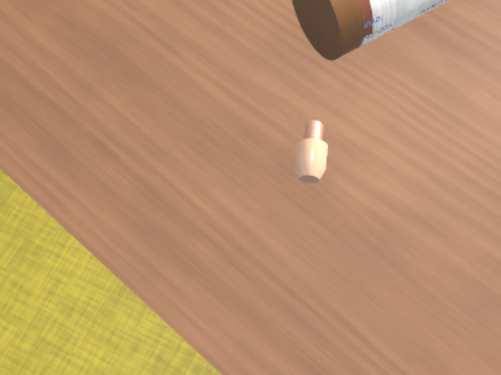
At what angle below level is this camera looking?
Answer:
68°
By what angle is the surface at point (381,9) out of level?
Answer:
63°
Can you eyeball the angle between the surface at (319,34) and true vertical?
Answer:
0°
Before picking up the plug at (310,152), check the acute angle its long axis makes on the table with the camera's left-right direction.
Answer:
83°
